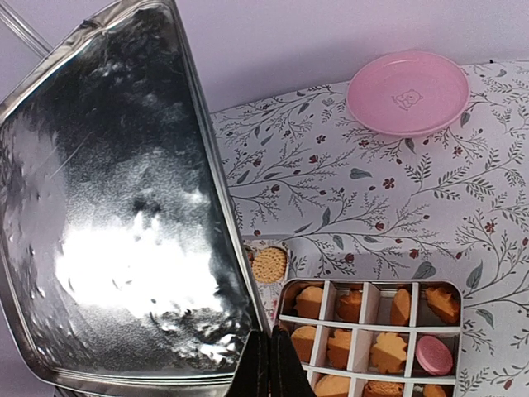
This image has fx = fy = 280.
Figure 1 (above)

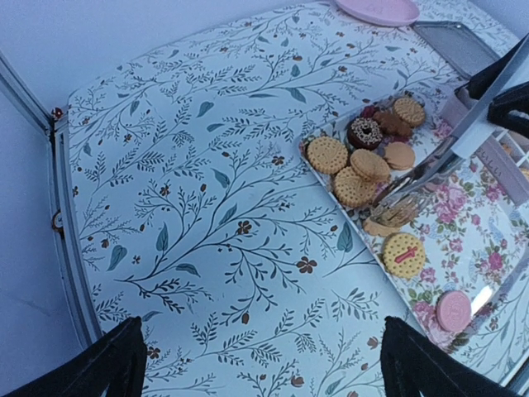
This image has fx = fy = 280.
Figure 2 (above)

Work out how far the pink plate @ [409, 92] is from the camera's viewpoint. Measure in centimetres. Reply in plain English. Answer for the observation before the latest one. 38.7cm, roughly.
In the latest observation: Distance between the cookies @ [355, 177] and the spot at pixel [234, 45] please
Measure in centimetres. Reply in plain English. Just about 31.6cm.
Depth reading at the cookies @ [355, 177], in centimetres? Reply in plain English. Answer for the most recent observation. Around 29.6cm.
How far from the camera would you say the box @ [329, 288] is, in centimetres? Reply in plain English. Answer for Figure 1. It's 26.7cm away.
